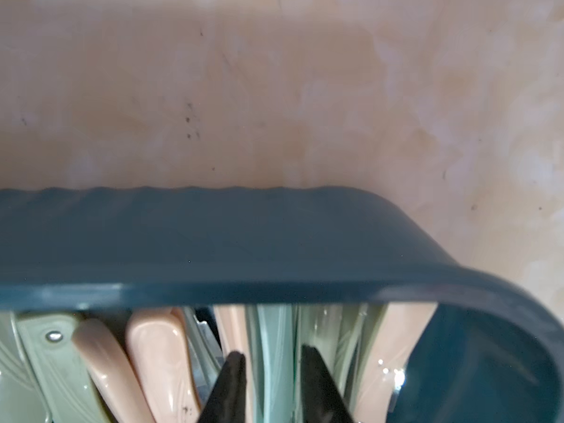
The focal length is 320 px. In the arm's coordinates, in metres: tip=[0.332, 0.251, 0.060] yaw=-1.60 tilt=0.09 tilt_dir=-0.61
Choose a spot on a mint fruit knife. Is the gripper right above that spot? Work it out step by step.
Mint fruit knife: pixel (273, 395)
Where the gripper would land: (274, 326)
Offset right in the image ≈ 0.000 m
Offset up in the image ≈ -0.030 m
Image right, in the arm's axes = (cos(yaw), sin(yaw)) = (cos(-1.60), sin(-1.60)) = (-0.029, -1.000)
Image up, in the arm's axes = (-sin(yaw), cos(yaw)) = (1.000, -0.029)
Move = offset right × image right + offset up × image up = 0.000 × (-0.029, -1.000) + (-0.030) × (1.000, -0.029) = (-0.030, 0.001) m
New position = tip + move = (0.332, 0.251) + (-0.030, 0.001) = (0.302, 0.252) m
Length of the move = √((-0.030)² + 0.001²) = 0.030 m
Lined up (within 0.02 m)? 0.030 ≥ 0.02, so no
